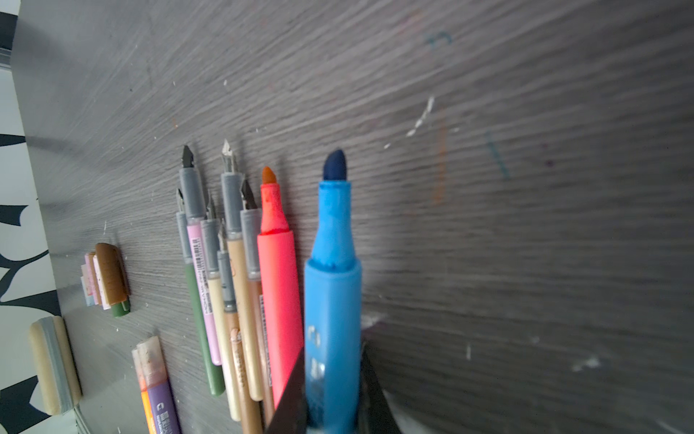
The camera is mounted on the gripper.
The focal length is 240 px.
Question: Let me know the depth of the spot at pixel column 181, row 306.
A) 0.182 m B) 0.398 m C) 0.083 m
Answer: A

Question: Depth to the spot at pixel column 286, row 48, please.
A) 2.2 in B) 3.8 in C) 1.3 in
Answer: B

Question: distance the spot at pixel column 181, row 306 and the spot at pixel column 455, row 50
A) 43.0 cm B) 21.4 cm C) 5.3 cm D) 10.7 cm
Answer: B

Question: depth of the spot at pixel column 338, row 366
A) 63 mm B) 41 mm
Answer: A

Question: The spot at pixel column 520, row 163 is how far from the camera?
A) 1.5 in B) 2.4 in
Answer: B

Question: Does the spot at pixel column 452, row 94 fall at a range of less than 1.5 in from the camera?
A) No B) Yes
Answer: A

